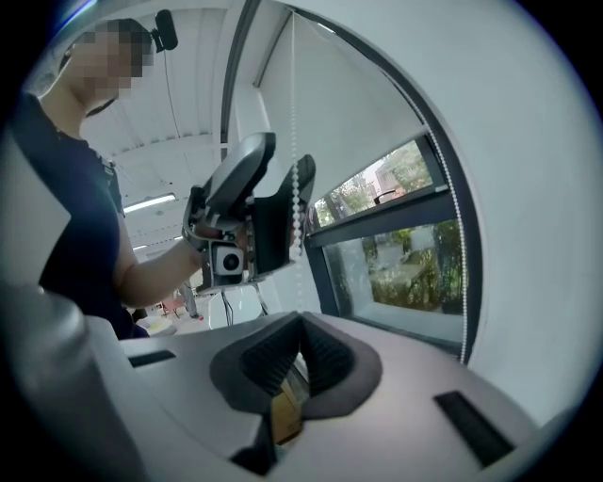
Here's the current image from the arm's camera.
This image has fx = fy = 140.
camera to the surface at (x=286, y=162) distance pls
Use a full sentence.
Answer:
The distance between the camera and the surface at (x=286, y=162) comes out to 77.9cm.
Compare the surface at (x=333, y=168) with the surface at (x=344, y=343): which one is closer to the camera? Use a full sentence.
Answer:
Comparing how far the surface at (x=333, y=168) and the surface at (x=344, y=343) are from the camera, the nearer is the surface at (x=344, y=343).
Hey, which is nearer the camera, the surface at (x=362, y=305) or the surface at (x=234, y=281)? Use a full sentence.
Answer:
Of the surface at (x=362, y=305) and the surface at (x=234, y=281), the camera is closer to the surface at (x=234, y=281).
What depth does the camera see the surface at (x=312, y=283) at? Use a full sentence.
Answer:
The estimated depth of the surface at (x=312, y=283) from the camera is 85.2cm.
